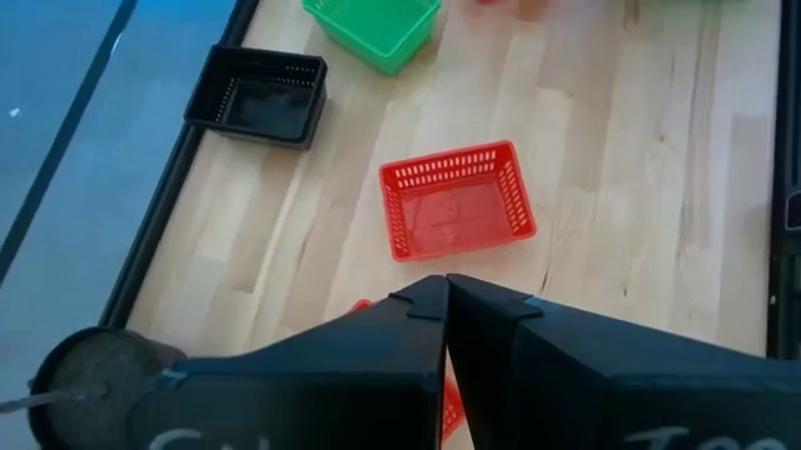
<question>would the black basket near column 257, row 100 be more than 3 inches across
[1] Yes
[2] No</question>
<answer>1</answer>
